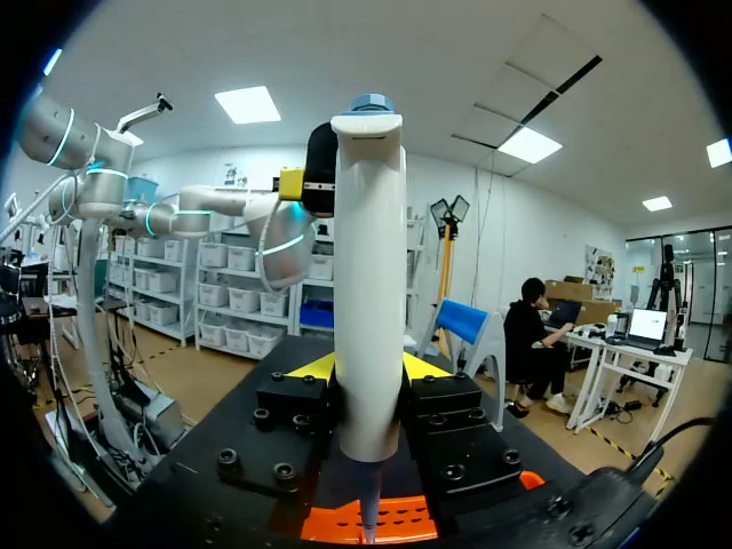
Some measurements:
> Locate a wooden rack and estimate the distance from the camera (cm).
The camera can't see the wooden rack from here.
> I'm checking: the pipette further than 3 centimeters from the camera? Yes or no?
Yes.
